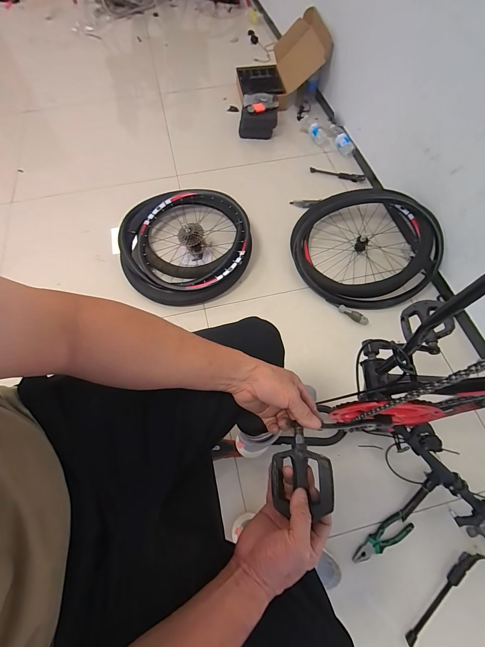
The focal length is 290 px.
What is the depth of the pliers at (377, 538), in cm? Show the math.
Edge pixels: (353, 561), (404, 519)
Real size across the line of sight: about 18.0 cm
Apparent size = sqrt((404 - 353)^2 + (561 - 519)^2) = 66 px
Depth = focal length * real size / apparent size = 290 * 18.0 / 66 = 79.1 cm
